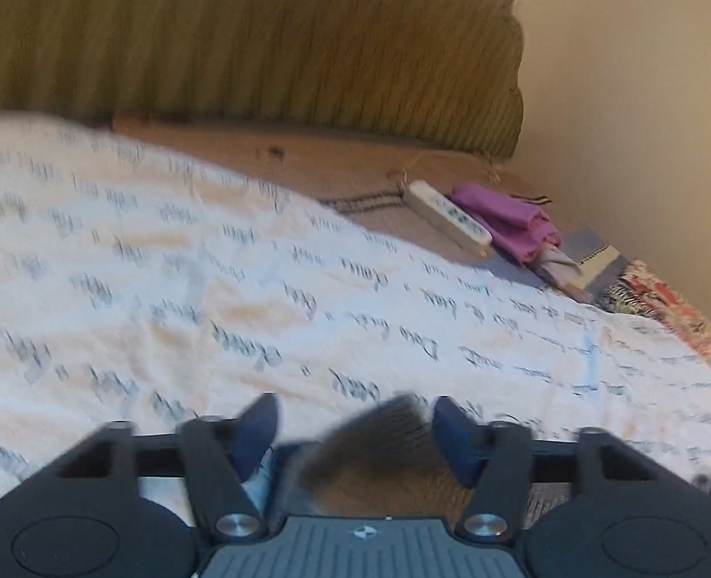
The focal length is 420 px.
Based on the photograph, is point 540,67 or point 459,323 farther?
point 540,67

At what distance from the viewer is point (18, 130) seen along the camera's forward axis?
332mm

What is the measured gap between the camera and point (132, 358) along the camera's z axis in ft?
0.693

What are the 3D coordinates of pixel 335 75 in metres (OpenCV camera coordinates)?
(-0.046, -0.476, 0.854)

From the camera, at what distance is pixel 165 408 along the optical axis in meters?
0.198

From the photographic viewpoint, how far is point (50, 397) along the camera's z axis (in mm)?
169

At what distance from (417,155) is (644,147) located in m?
1.204

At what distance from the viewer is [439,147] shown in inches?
50.19

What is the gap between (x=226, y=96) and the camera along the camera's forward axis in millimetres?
705

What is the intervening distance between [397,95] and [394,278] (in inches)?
32.61

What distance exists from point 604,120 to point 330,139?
55.55 inches

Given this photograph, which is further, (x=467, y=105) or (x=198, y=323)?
(x=467, y=105)

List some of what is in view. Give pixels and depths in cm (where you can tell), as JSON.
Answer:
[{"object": "white remote", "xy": [448, 219], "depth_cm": 68.5}, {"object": "small grey-brown garment", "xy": [386, 462]}, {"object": "olive headboard", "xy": [255, 37], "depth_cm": 66.1}]

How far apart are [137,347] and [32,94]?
52.3 centimetres

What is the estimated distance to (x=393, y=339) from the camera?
12.54 inches

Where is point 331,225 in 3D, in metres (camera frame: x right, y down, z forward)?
(-0.024, -0.064, 0.420)

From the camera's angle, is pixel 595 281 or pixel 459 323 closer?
pixel 459 323

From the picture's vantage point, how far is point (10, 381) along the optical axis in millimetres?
162
